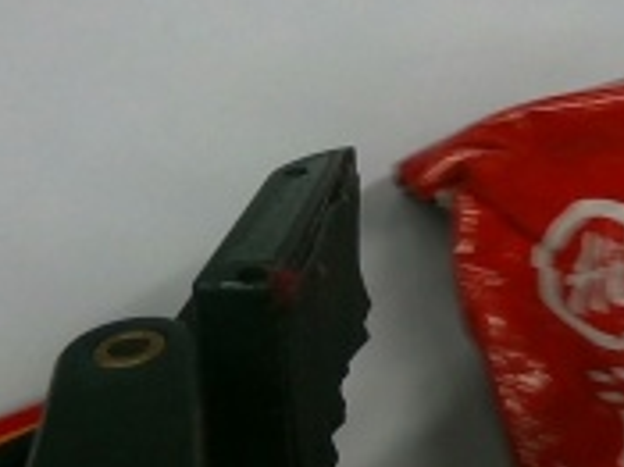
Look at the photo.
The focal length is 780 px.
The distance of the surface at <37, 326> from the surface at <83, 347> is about 3.4 inches.
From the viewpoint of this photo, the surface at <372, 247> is 6.0 inches away.
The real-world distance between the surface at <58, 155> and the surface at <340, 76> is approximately 2.3 inches.
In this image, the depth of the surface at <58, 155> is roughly 6.6 inches.
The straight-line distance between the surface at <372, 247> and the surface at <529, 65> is 2.1 inches.
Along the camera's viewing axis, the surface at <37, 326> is 6.1 inches out.
